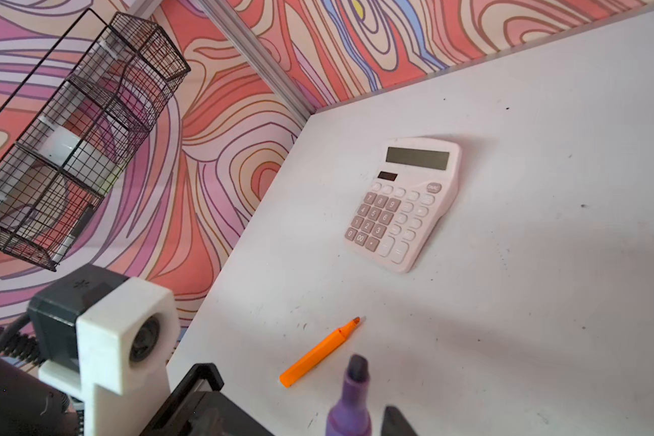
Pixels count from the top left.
Query: is the orange pen at <332, 341> farther from the camera than the purple pen at <349, 421> or closer? one word please
Result: Farther.
Query: If the calculator were moved to the right, would it end up farther from the gripper?
Result: Yes.
Query: If the goal is to move the gripper away from the purple pen at <349, 421>, is the correct sideways direction left or right?
Result: Left.
Query: As seen in the frame, should the calculator be carried up or down to reach the orange pen at <332, 341>?
Result: Down.
Query: Against the purple pen at <349, 421>, is the calculator down or up in the picture?
Result: Up.
Query: Relative to the camera, is the purple pen at <349, 421> closer or farther than the calculator?
Result: Closer.
